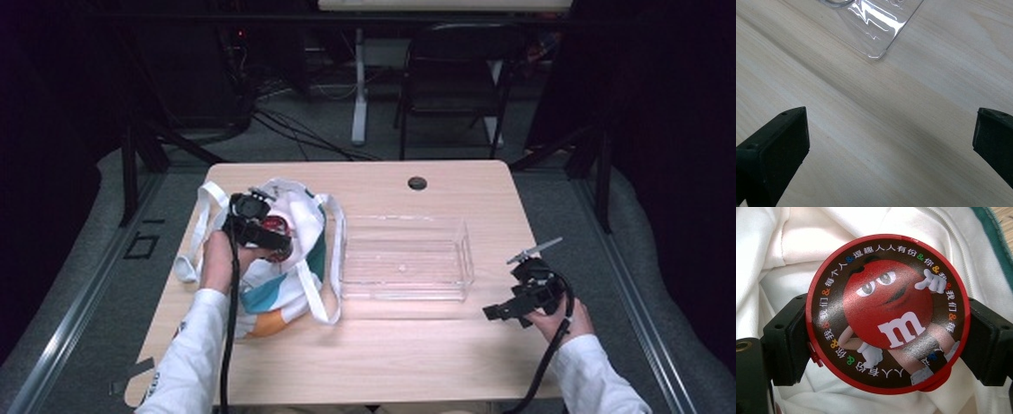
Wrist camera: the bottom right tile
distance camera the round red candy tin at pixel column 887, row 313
Approx. 8 centimeters
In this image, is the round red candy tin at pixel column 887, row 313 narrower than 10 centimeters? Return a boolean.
True
